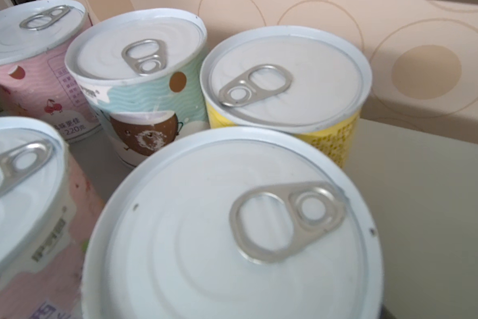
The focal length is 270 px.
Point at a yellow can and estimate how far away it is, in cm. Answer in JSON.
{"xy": [287, 79], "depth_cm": 11.6}
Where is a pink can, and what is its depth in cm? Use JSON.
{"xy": [10, 48], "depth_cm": 15.4}
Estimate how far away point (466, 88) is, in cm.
25.8
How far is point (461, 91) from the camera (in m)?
0.262
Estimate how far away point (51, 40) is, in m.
0.157
